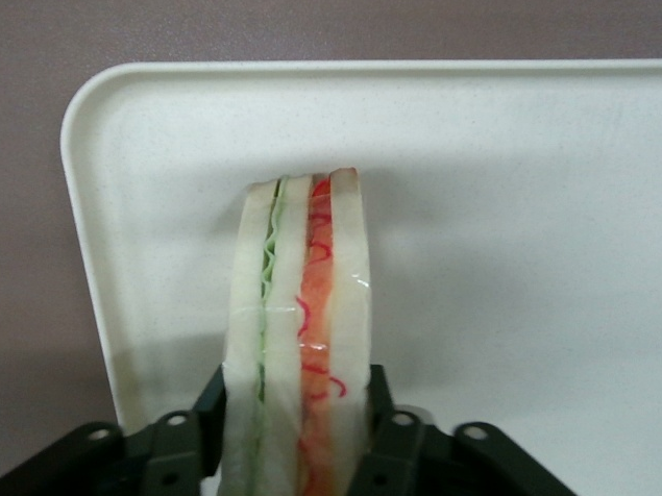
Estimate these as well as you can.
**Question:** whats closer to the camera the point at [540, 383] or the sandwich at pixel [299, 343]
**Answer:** The sandwich at pixel [299, 343]

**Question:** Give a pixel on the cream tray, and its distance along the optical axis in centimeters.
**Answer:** [498, 205], 18.5 centimetres

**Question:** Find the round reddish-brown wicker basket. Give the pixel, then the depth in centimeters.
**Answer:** Round reddish-brown wicker basket not visible

